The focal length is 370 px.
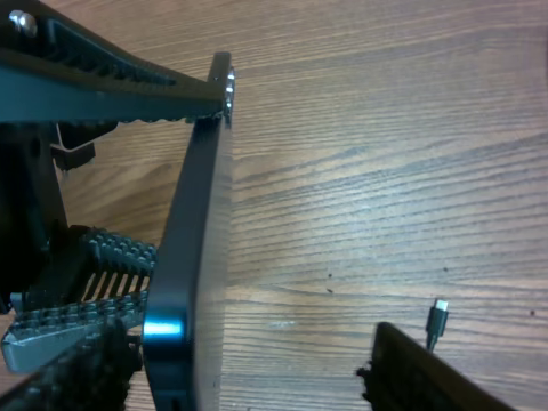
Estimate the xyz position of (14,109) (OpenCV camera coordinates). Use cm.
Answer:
(-6.3, -2.3, 8.6)

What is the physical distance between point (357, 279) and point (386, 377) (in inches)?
9.18

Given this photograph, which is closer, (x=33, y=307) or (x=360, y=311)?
(x=33, y=307)

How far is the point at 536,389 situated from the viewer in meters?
0.279

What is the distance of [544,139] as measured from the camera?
31.2cm

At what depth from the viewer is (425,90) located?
1.101 feet

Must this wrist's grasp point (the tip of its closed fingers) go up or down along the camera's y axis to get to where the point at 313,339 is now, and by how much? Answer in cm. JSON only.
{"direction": "down", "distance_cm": 7.7}

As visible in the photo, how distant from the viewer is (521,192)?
0.306 meters

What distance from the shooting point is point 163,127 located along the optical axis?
0.372 m

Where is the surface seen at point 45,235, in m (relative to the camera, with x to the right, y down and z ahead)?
(-0.098, 0.013, 0.153)

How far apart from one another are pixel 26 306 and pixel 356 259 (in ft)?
0.799

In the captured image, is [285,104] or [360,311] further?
[285,104]

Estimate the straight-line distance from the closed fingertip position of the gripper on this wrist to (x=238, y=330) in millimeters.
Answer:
239

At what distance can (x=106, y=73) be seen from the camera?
111 mm

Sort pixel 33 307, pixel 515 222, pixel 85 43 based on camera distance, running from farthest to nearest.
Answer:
pixel 515 222, pixel 33 307, pixel 85 43

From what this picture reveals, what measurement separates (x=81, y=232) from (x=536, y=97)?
0.360 m

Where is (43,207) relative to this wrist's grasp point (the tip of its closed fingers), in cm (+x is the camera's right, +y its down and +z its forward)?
(-9.2, -3.4, 5.6)

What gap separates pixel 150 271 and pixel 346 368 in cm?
20.6

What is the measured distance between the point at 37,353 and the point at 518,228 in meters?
0.330

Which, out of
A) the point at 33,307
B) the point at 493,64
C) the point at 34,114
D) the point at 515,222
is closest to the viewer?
the point at 34,114

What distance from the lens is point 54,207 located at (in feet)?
0.524

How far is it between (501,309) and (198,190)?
296 millimetres

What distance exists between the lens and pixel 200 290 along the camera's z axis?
0.067 m

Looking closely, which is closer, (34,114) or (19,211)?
(34,114)

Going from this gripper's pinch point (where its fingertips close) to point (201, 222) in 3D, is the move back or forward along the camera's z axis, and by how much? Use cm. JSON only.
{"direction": "back", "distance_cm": 2.0}

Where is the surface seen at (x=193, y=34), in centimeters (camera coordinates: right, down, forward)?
(-8.6, -18.1, 38.8)

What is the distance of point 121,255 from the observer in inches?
6.46
